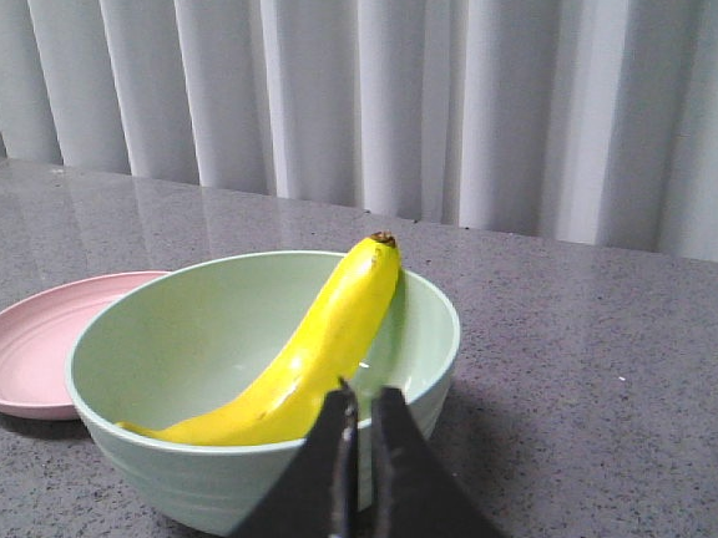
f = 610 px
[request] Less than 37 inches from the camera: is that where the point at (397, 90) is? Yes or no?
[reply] Yes.
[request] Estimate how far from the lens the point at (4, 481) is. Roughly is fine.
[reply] 14 inches.
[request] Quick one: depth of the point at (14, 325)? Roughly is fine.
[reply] 20 inches.
